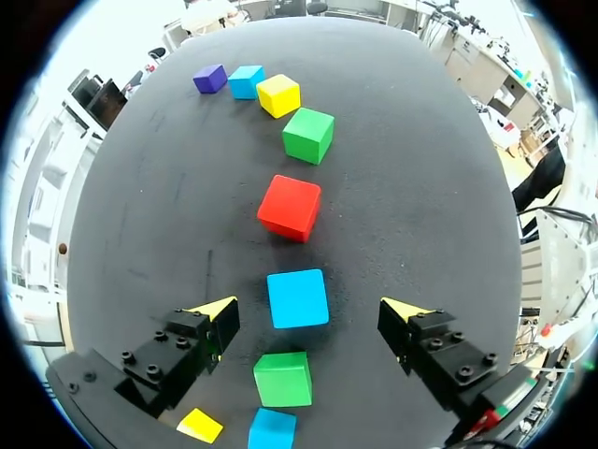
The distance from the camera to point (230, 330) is 9.2cm.
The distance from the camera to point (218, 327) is 7.8cm.
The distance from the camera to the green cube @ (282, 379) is 8.9cm.
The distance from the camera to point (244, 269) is 13.4cm.
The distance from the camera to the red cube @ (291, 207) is 11.4cm.
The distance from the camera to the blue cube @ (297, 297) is 10.1cm.
